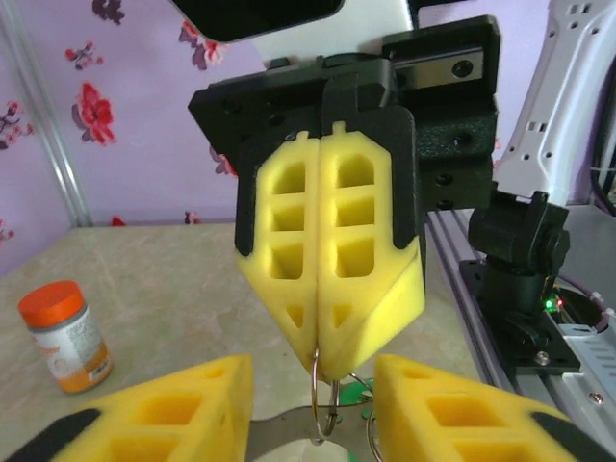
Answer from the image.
Q1. If the arm is centered on the orange-capped bottle at [65, 335] and needs to be centered on the metal base rail at [464, 300], does it move left or right in the camera view?
A1. Right.

Q2. Sweeping across the image from its right edge, which of the orange-capped bottle at [65, 335] or the metal base rail at [464, 300] would the gripper draw level with first?
A2. The metal base rail.

